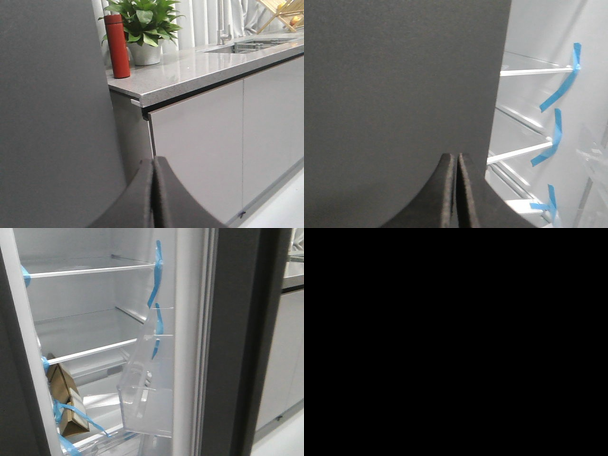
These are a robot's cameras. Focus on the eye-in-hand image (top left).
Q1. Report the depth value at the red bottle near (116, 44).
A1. 0.902 m

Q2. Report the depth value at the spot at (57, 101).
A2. 0.571 m

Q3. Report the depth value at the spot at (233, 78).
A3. 0.954 m

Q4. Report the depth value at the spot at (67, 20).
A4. 0.554 m

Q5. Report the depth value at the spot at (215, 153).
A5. 0.952 m

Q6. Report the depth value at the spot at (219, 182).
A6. 1.010 m

